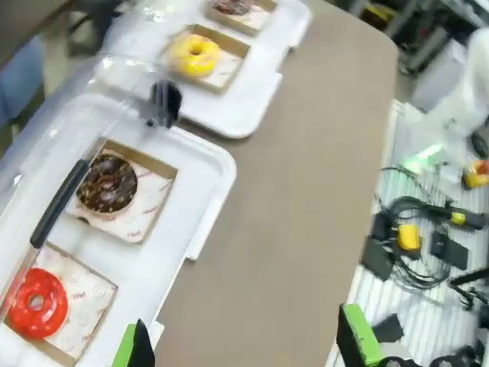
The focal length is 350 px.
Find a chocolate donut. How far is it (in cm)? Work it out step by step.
Pixel: (108, 189)
Edges: (95, 212), (124, 160)
Span in the image = √((124 − 95)² + (212 − 160)²) = 60 px
True span ≈ 9.2 cm
Depth = focal length × true span ÷ span in the image = 350 × 9.2 ÷ 60 = 53.7 cm
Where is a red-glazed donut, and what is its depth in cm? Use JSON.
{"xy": [39, 305], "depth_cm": 41.9}
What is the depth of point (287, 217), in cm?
61.6
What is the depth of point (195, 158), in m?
0.592
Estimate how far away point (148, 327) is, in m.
0.472
